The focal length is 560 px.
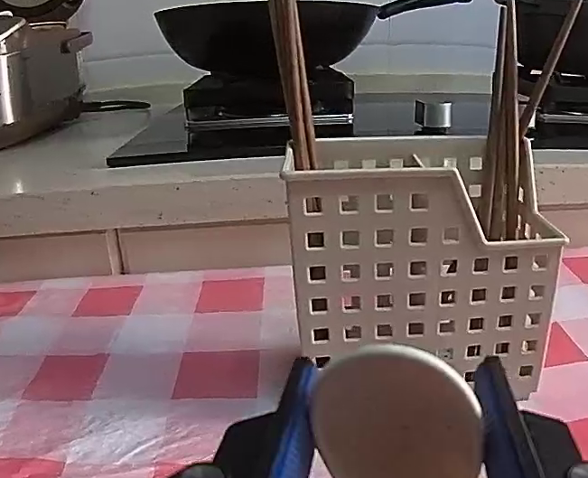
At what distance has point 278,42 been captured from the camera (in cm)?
30.9

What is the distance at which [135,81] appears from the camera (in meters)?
1.020

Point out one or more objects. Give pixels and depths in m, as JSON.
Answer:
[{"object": "white spoon", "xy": [402, 457], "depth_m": 0.107}, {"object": "checked worktop", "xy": [41, 457], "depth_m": 0.289}, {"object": "white perforated caddy", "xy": [420, 285], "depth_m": 0.280}]

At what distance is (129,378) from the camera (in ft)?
1.201

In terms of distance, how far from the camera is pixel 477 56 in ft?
3.326

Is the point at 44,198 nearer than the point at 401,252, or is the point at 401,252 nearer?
the point at 401,252

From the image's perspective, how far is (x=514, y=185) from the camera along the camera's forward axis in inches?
12.41

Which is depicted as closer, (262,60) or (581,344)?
(581,344)

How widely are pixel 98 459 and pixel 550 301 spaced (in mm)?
271

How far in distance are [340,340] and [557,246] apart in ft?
0.413

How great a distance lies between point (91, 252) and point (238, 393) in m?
0.247

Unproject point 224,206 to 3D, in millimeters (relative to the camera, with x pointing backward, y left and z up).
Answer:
(-479, 60, 28)

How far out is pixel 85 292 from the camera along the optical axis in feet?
1.624

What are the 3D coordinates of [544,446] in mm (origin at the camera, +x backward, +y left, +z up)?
(-81, -40, -35)

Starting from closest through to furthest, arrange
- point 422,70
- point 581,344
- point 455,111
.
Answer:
1. point 581,344
2. point 455,111
3. point 422,70

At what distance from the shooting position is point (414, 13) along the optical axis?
38.81 inches

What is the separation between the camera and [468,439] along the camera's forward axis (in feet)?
0.336

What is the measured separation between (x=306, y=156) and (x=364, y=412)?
0.228 m
